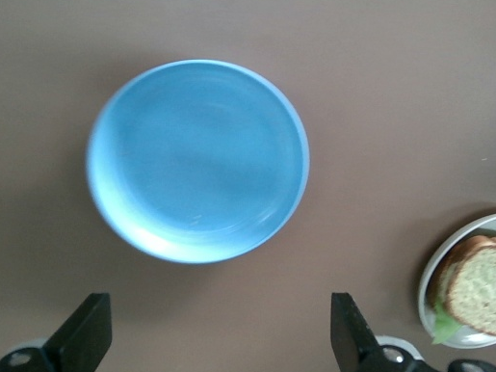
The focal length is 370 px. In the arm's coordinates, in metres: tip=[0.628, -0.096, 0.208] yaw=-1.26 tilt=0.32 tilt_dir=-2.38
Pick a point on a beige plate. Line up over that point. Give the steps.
Beige plate: pixel (428, 273)
Going straight down, the gripper lands at: (202, 144)
Gap right in the image: about 0.255 m
Gap up in the image: about -0.173 m
Image right, in the arm's axes = (cos(yaw), sin(yaw)) = (cos(-1.26), sin(-1.26)) = (0.306, -0.952)
Image up, in the arm's axes = (-sin(yaw), cos(yaw)) = (0.952, 0.306)
Move = gap right * image right + gap up * image up = 0.255 * (0.306, -0.952) + (-0.173) * (0.952, 0.306) = (-0.087, -0.296) m
New position = tip + move = (0.628, -0.096) + (-0.087, -0.296) = (0.541, -0.392) m
Length of the move = sqrt((-0.087)^2 + (-0.296)^2) = 0.309 m
Lined up to begin with (within 0.02 m)? 0.309 >= 0.02, so no
